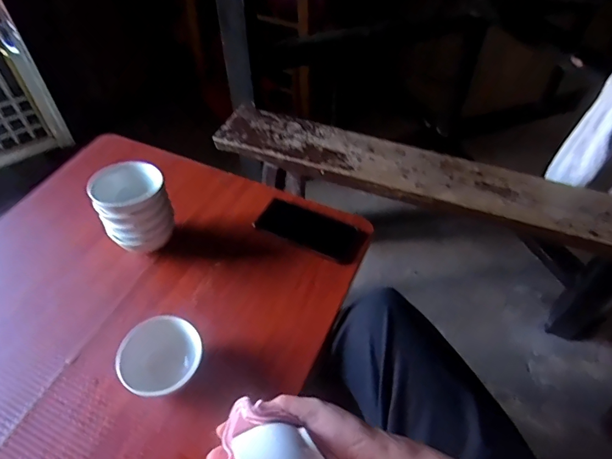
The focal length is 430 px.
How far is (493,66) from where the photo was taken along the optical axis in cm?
111.7

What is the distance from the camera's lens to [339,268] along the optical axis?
2.152 feet

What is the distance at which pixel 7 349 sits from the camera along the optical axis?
57.7cm

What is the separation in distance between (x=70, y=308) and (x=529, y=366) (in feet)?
3.516

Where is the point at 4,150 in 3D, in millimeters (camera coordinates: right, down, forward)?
(-922, -241, 1330)

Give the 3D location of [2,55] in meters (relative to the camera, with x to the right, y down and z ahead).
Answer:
(-0.833, -0.477, 1.193)

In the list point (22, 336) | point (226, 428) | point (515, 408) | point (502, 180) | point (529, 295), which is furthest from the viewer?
point (529, 295)

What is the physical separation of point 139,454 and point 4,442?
156mm

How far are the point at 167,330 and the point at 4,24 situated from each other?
43.36 inches

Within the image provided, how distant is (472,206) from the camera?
78.2cm

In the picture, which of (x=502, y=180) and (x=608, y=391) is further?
(x=608, y=391)

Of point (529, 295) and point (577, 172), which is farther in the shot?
point (529, 295)

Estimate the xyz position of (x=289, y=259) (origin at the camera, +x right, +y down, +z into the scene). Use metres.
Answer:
(-0.026, 0.046, 0.670)

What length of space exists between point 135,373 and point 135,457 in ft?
0.311

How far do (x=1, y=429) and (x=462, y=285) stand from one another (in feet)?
3.579

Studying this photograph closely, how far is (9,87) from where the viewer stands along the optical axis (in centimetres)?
124.7

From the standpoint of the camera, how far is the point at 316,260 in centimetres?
66.7

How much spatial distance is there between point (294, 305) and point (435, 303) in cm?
72.7

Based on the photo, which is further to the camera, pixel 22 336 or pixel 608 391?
pixel 608 391

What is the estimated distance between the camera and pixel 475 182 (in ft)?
2.662

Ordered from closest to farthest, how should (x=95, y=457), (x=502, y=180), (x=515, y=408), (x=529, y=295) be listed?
(x=95, y=457) → (x=502, y=180) → (x=515, y=408) → (x=529, y=295)

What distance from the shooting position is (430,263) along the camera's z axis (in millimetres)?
1270

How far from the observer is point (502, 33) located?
3.201 feet
